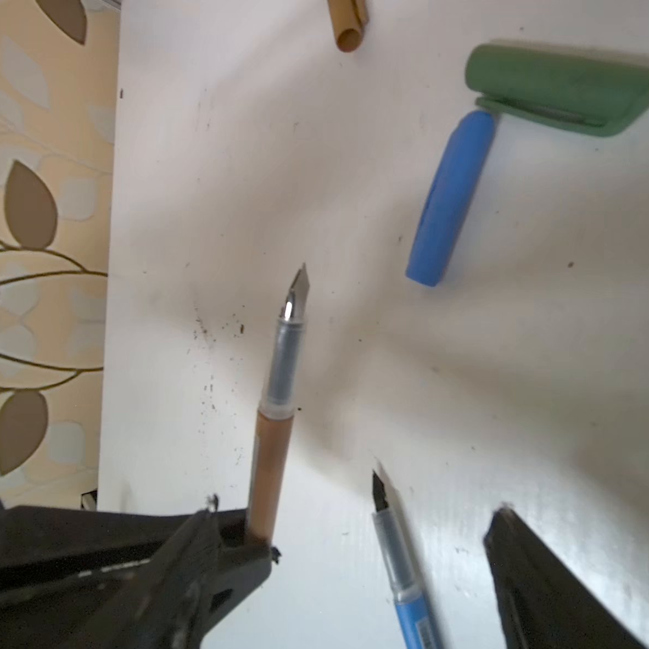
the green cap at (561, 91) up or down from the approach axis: up
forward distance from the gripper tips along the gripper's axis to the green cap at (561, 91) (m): 0.06
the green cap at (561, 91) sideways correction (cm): right 6
